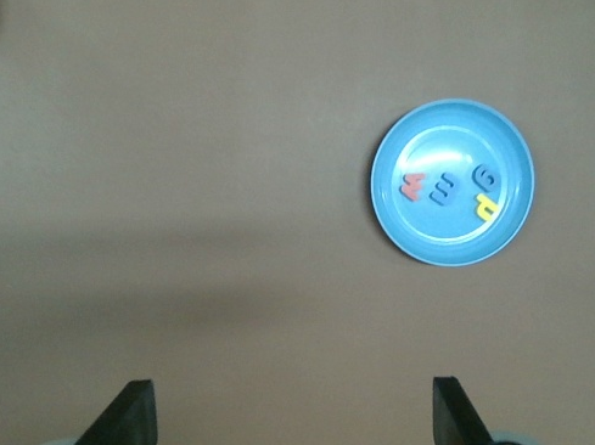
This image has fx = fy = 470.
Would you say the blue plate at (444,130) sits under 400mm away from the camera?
Nope
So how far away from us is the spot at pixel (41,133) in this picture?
The camera is 56.4cm from the spot at pixel (41,133).
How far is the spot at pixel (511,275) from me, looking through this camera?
Maybe 57.9cm.
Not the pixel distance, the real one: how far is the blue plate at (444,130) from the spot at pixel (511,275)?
That's roughly 20.2cm.
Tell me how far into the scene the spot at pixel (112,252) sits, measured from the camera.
Maybe 57.8cm.
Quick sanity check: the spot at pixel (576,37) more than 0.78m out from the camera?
Nope
